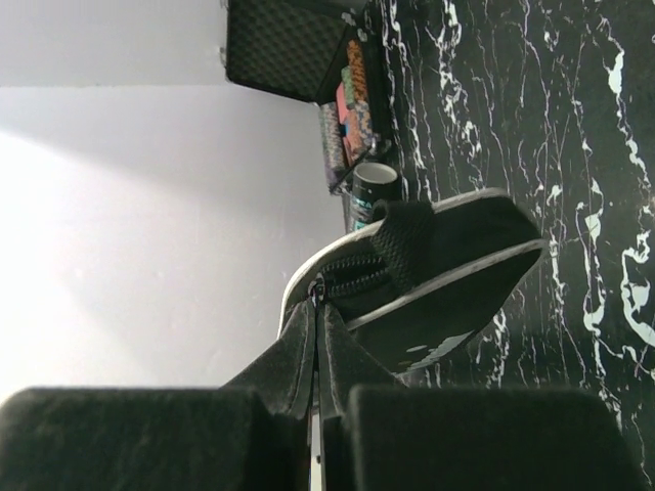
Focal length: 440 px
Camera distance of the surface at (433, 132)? 58 cm
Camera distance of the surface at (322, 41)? 79 cm
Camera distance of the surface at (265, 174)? 102 cm
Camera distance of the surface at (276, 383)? 8 cm
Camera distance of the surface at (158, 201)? 96 cm
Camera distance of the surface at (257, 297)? 100 cm
